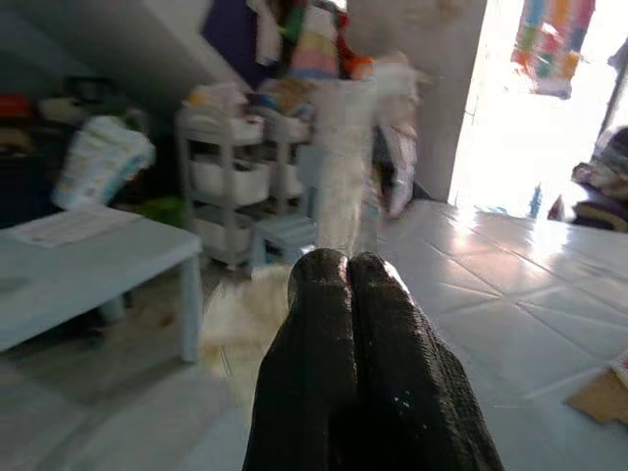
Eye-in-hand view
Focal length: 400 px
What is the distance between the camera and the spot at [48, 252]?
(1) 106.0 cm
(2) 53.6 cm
1
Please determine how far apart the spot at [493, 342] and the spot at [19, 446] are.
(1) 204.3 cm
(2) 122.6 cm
2
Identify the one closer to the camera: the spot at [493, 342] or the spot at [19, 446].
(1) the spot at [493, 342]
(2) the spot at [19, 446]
1
